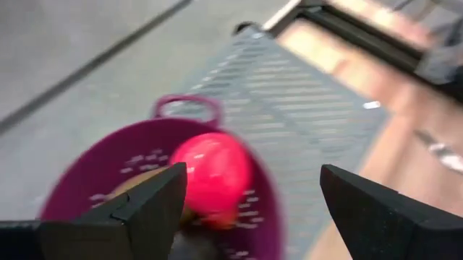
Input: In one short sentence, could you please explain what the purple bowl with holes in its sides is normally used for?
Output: It is normally used for rinsing and draining food.
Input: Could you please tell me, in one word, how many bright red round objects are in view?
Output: One
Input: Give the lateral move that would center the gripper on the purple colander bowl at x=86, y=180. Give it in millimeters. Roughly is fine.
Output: left 115 mm
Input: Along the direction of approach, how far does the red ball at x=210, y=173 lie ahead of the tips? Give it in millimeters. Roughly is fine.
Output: 31 mm
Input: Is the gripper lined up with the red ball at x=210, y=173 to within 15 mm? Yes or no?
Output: no
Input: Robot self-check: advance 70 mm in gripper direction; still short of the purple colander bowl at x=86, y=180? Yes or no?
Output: no
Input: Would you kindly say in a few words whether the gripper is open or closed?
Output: The gripper is open.
